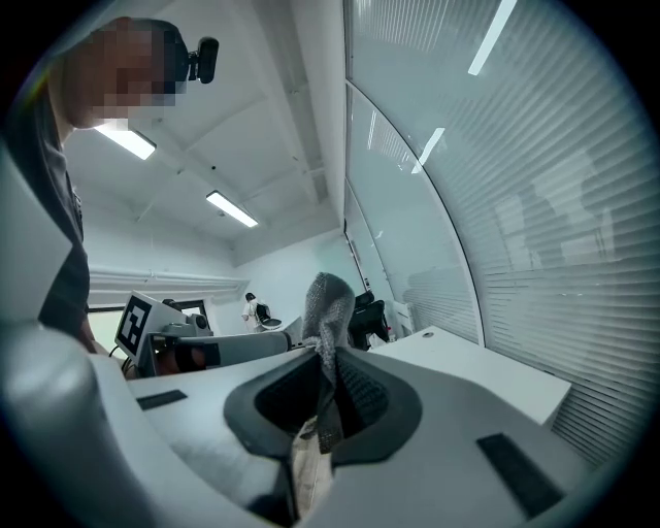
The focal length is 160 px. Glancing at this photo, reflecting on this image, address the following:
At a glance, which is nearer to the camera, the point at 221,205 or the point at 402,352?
the point at 402,352

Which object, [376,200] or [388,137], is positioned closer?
[388,137]

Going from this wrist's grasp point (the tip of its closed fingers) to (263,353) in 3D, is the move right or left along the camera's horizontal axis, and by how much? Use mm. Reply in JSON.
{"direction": "left", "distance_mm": 48}

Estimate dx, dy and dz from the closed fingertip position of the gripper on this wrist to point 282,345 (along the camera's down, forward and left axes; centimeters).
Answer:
(1.5, 2.2, 3.5)

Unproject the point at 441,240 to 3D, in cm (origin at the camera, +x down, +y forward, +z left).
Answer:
(-12.6, 59.1, -49.4)

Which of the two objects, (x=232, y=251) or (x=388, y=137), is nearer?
(x=388, y=137)

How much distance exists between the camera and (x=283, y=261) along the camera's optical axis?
12.013ft

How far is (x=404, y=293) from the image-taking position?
123.1 cm

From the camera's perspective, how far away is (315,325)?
108mm

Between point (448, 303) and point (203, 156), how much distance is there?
3.056 m

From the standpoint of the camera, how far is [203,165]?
5.392 feet

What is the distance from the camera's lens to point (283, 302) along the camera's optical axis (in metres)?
3.555

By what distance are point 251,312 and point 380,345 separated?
2.480 m

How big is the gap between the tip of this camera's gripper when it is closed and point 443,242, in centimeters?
71.5

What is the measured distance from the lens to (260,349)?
4.63 inches

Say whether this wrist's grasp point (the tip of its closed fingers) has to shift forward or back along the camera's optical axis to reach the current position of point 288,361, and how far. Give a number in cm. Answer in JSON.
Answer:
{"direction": "back", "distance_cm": 2.7}

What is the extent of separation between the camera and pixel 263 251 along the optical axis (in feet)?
12.263

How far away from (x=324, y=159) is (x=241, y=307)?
3.878 metres

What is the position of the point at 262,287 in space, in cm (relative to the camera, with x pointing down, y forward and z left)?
(43.3, 365.1, 163.6)

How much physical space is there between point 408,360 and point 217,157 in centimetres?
301.6

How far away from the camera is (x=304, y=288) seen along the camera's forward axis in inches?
139.75

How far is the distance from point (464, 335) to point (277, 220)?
4.074 m

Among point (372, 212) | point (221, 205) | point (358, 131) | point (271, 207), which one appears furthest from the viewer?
point (271, 207)

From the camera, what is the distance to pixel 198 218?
2.493 metres

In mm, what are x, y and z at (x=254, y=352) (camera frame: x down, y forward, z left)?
(69, 114, 62)

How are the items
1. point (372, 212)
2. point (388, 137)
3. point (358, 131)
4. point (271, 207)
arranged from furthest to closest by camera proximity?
point (271, 207)
point (372, 212)
point (358, 131)
point (388, 137)

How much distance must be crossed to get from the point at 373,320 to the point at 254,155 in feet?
9.289
